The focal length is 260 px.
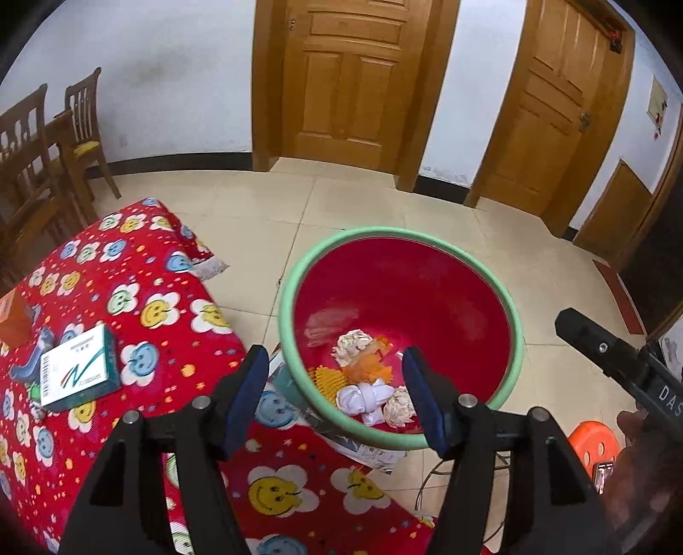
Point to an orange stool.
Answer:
(596, 442)

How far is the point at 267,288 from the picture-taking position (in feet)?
2.97

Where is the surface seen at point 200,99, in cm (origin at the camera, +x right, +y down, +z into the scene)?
(-80.2, -106.6, 109.1)

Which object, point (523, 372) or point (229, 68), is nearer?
point (523, 372)

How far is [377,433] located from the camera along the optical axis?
0.567 ft

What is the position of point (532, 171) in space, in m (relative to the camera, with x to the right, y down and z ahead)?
(1.377, -0.793, 1.371)

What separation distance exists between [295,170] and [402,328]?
53.45 inches

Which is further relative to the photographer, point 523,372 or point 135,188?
point 135,188

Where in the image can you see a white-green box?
(79, 374)

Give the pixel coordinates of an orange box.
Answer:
[13,316]

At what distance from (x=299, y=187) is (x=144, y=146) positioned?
1.23m

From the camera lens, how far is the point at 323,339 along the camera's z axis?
0.42 metres

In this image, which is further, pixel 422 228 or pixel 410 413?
pixel 422 228

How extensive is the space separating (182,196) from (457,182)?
63.55 inches

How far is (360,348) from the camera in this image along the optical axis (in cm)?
43.3

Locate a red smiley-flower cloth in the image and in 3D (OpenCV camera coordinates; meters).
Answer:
[128,299], at (-0.187, 0.015, 0.178)

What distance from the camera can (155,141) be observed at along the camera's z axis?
126.5cm

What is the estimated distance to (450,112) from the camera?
42.07 inches

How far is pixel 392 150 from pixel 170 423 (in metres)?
1.72

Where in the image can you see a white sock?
[363,399]

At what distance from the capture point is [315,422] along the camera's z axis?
38.8 centimetres

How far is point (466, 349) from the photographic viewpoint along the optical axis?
30.8 cm
